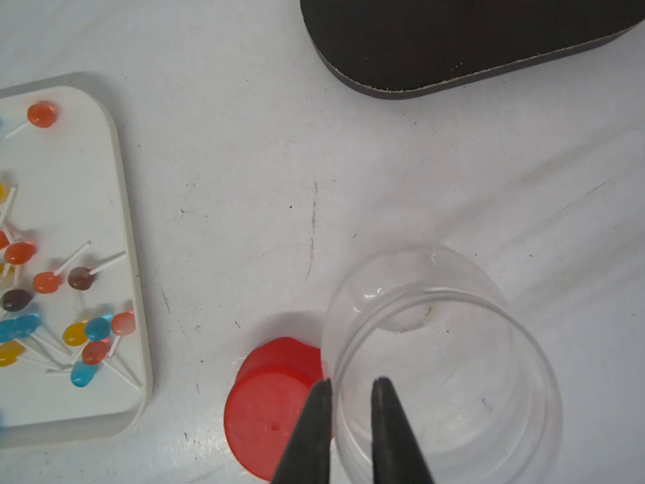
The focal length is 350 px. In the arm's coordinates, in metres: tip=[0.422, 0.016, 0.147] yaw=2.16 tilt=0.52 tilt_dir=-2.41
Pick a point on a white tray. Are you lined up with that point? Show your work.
White tray: pixel (63, 161)
Where the gripper would land: (369, 294)
Gap right in the picture ≈ -0.212 m
Gap up in the picture ≈ 0.082 m
Picture right, in the arm's axes = (cos(yaw), sin(yaw)) = (cos(2.16), sin(2.16)) = (-0.556, 0.831)
Picture up, in the arm's axes = (-sin(yaw), cos(yaw)) = (-0.831, -0.556)
Move = gap right × picture right + gap up × picture up = -0.212 × (-0.556, 0.831) + 0.082 × (-0.831, -0.556) = (0.050, -0.222) m
New position = tip + move = (0.422, 0.016) + (0.050, -0.222) = (0.472, -0.206) m
Length of the move = √(0.050² + (-0.222)²) = 0.228 m
Lined up (within 0.02 m)? 0.228 ≥ 0.02, so no
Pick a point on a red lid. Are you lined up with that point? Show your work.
Red lid: pixel (279, 374)
Where the gripper would land: (369, 294)
Gap right in the picture ≈ -0.050 m
Gap up in the picture ≈ -0.037 m
Picture right, in the arm's axes = (cos(yaw), sin(yaw)) = (cos(2.16), sin(2.16)) = (-0.556, 0.831)
Picture up, in the arm's axes = (-sin(yaw), cos(yaw)) = (-0.831, -0.556)
Move = gap right × picture right + gap up × picture up = -0.050 × (-0.556, 0.831) + (-0.037) × (-0.831, -0.556) = (0.059, -0.021) m
New position = tip + move = (0.422, 0.016) + (0.059, -0.021) = (0.481, -0.005) m
Length of the move = √(0.059² + (-0.021)²) = 0.063 m
Lined up (within 0.02 m)? 0.063 ≥ 0.02, so no
